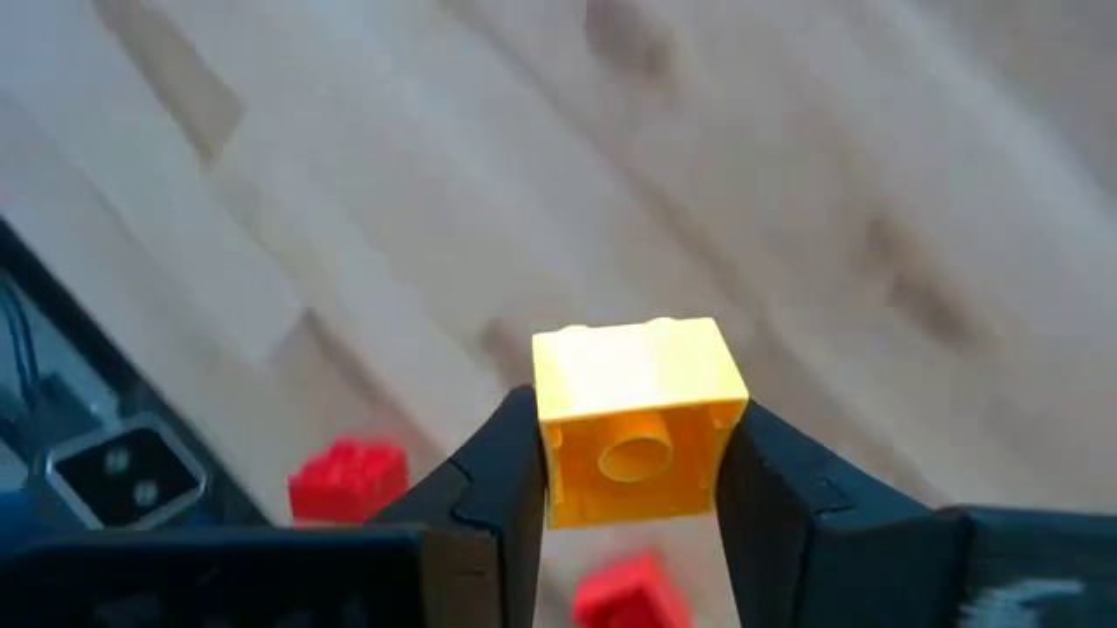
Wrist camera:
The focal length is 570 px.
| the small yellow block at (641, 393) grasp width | 31 mm |
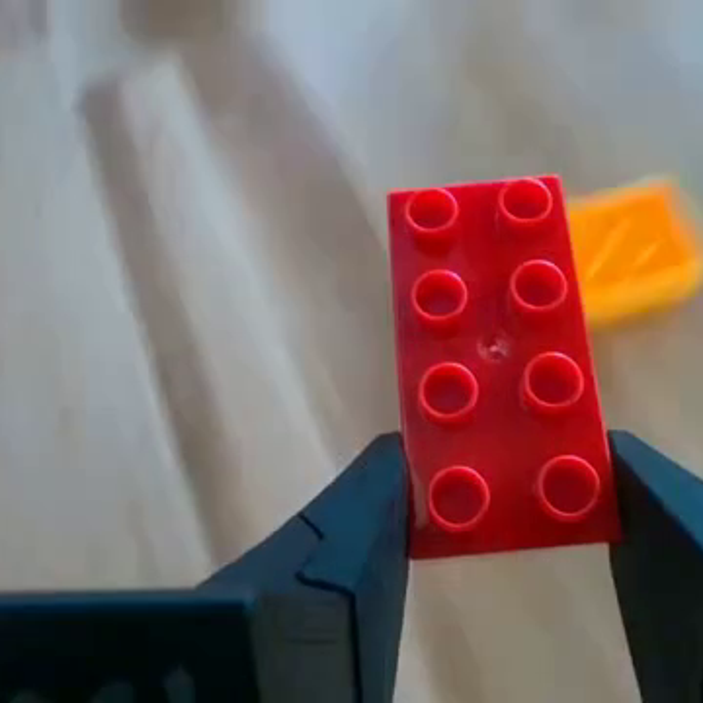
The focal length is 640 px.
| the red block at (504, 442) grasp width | 30 mm |
